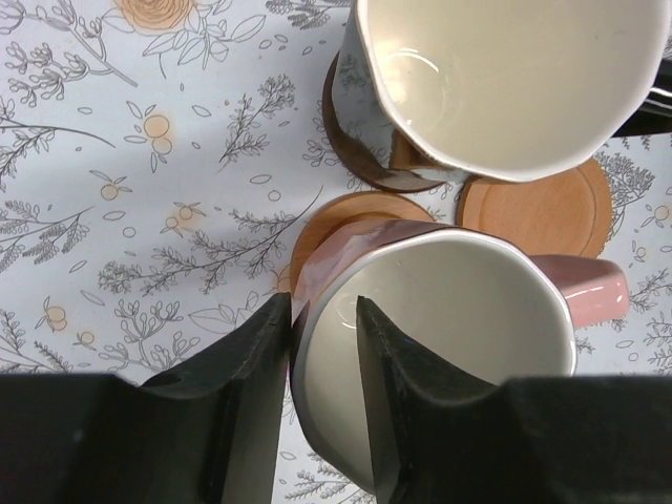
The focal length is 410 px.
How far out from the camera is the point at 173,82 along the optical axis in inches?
8.17

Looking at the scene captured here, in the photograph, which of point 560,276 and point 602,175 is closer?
point 560,276

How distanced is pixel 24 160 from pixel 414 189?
0.202 m

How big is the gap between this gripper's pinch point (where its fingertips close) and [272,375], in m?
0.065

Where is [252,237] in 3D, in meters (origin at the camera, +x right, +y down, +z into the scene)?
(-0.041, -0.010, 0.224)

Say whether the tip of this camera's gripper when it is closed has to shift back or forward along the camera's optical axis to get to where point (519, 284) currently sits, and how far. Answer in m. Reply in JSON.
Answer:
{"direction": "back", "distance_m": 0.025}

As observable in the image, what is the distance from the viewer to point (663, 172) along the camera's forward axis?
23.9cm

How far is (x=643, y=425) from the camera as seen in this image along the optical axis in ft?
0.103

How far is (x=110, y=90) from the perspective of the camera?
0.206m

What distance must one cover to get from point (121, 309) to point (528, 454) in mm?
232

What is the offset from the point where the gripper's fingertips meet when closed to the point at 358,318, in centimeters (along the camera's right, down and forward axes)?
(1.1, 0.1, -2.4)

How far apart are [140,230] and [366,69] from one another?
0.527 feet

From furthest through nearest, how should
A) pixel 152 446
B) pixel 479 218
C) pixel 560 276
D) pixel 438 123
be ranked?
pixel 479 218
pixel 438 123
pixel 560 276
pixel 152 446

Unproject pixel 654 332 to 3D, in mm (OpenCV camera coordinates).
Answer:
(206, 48, 256)

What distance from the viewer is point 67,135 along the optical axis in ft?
0.679

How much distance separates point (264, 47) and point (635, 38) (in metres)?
0.159

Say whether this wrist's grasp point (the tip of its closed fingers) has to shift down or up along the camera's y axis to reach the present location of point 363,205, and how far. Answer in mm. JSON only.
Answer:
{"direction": "up", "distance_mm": 45}

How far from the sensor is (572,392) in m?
0.033

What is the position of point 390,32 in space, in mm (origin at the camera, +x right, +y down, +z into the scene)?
(30, -109, 199)

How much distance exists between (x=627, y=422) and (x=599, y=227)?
0.244 meters

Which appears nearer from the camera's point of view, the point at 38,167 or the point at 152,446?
the point at 152,446

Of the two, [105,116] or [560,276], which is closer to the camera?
[560,276]

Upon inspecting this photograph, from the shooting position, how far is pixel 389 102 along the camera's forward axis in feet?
0.336

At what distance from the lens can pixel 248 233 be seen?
0.733ft

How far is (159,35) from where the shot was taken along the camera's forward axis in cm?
20.3

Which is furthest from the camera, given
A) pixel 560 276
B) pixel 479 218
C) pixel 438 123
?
pixel 479 218

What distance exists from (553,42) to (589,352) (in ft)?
0.667
